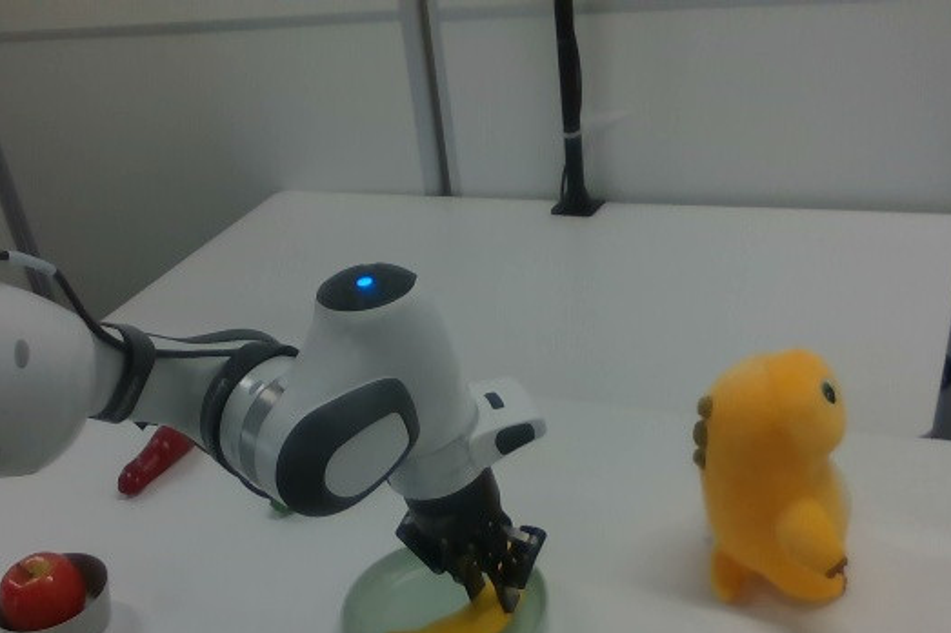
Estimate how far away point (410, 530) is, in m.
0.948
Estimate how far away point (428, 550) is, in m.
0.957
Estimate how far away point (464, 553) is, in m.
0.930
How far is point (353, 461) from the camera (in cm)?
73.5
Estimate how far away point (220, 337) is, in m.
0.812
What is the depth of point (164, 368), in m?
0.762
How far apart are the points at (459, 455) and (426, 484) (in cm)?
3.4
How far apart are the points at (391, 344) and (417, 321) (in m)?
0.024
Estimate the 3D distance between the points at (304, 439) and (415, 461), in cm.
11.7
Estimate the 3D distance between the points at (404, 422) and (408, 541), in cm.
22.3
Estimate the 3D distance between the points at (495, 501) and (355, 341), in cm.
21.4
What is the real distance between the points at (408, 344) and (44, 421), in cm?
25.8
